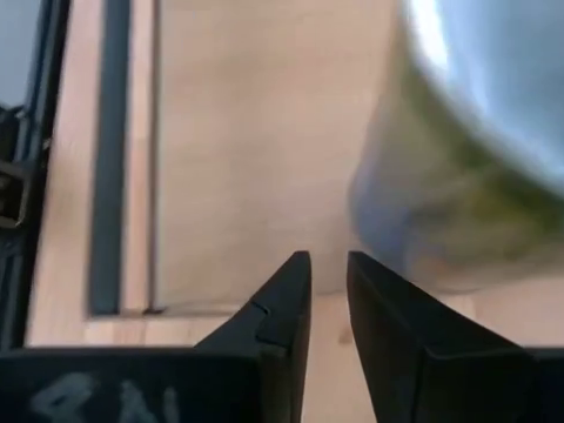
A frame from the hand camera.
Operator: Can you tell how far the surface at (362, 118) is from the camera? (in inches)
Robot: 5.8
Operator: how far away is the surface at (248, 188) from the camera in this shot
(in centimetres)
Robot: 14.4
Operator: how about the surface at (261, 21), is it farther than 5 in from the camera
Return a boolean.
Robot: true
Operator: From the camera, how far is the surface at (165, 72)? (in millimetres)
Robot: 161
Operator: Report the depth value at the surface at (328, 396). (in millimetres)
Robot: 254
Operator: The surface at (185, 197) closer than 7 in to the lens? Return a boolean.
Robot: true
